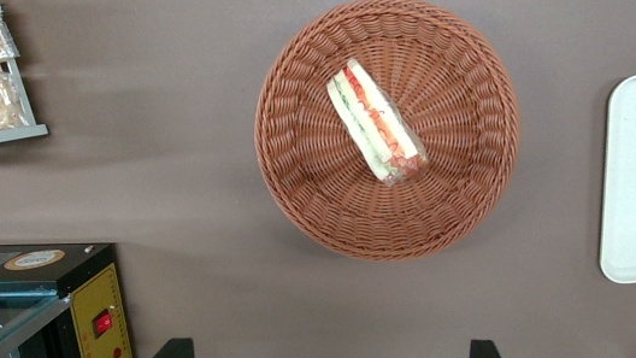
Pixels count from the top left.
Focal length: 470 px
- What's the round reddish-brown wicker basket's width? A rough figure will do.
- 291 mm
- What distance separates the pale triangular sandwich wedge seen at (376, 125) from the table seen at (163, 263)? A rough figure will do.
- 363 mm
